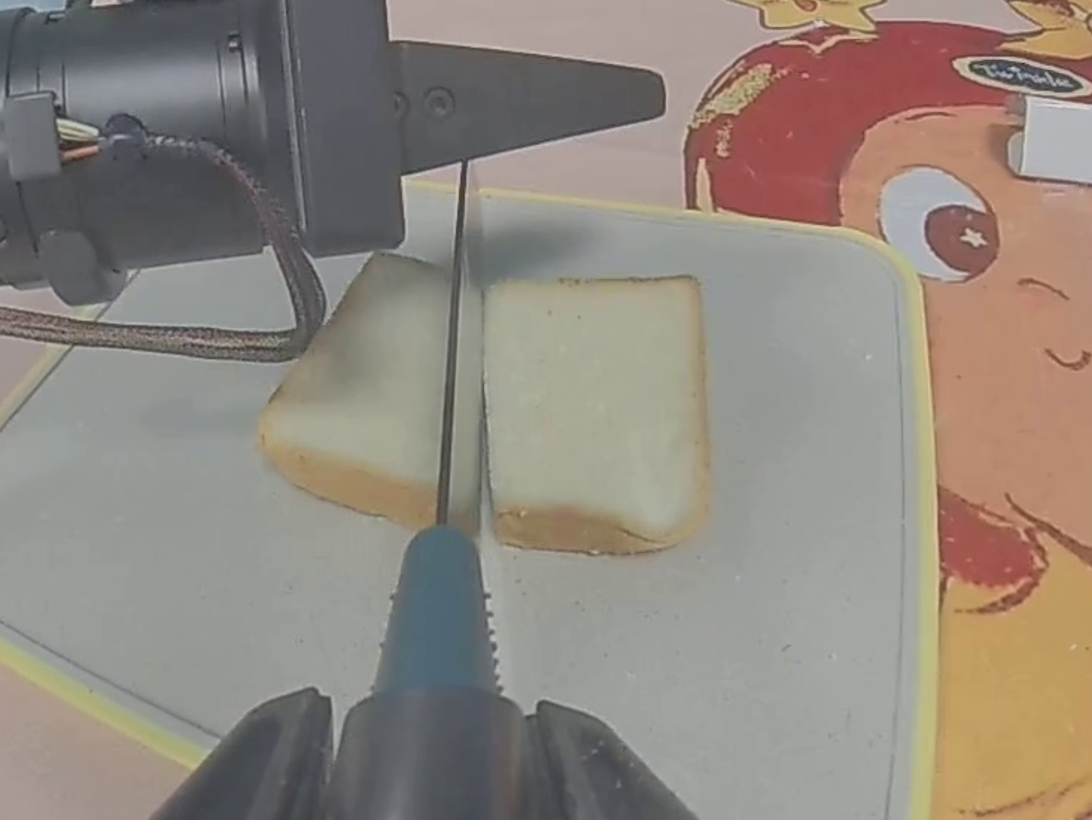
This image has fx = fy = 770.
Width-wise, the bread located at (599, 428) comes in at 5cm.
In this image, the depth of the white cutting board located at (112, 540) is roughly 19cm.
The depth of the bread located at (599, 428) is 18cm.
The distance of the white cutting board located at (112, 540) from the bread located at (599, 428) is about 13cm.
